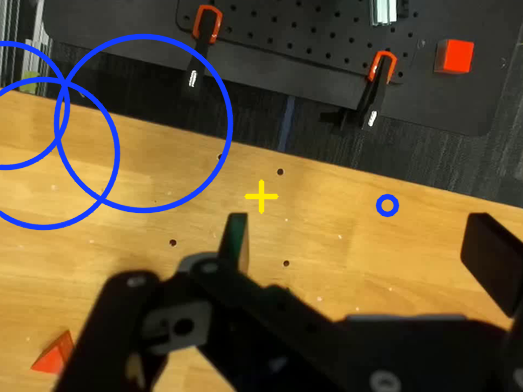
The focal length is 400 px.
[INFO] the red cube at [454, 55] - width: 2.0 inches
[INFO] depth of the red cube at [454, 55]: 21.5 inches
